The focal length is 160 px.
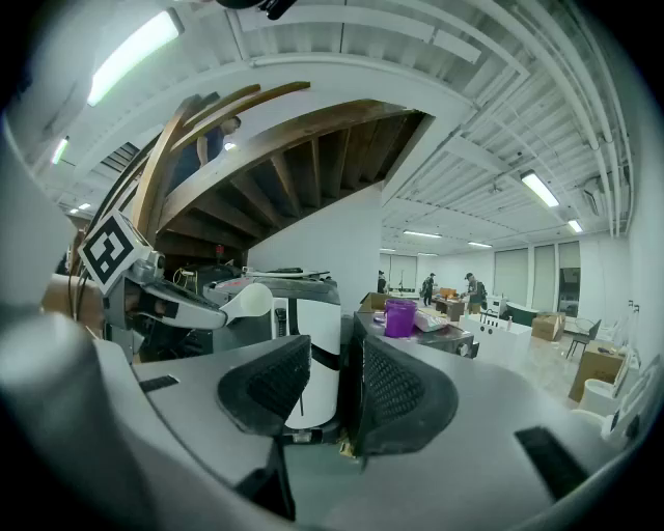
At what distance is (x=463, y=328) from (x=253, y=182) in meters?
4.31

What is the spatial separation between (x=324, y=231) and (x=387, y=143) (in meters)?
1.26

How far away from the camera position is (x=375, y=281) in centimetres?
214.6

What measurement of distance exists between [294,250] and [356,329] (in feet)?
4.42

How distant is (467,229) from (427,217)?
1.46 metres

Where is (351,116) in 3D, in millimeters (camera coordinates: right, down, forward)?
(118, -916, 789)

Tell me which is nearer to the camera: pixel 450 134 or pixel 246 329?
pixel 246 329

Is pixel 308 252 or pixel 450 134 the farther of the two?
pixel 308 252

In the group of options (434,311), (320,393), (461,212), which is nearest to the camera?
(320,393)

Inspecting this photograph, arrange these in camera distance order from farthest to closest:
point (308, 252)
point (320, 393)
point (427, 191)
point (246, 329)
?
point (427, 191), point (308, 252), point (320, 393), point (246, 329)

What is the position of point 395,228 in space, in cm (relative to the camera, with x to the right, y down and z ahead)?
(175.1, -88.4, 414.1)

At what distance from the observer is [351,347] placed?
1.07m

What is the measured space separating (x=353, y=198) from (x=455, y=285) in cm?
455.9

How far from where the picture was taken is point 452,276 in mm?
4430

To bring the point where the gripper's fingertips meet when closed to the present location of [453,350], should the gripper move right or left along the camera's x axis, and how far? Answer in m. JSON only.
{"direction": "right", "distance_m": 0.624}

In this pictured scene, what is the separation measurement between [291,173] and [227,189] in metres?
0.56

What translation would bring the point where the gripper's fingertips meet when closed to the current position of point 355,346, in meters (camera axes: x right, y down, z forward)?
(0.159, 0.529, 0.865)

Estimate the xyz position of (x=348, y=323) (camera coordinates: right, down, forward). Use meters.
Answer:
(0.159, 0.649, 1.557)

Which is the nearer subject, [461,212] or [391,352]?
[391,352]

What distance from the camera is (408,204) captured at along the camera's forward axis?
2.93 meters

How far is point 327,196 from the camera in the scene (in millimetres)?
1999

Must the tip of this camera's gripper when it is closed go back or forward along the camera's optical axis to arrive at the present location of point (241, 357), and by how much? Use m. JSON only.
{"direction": "back", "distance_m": 0.045}

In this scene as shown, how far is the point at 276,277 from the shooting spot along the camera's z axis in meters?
0.82

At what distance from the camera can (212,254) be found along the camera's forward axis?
1410 mm

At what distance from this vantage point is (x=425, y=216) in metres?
3.34

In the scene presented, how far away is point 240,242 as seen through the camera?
5.888ft

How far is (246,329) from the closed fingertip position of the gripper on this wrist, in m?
0.68
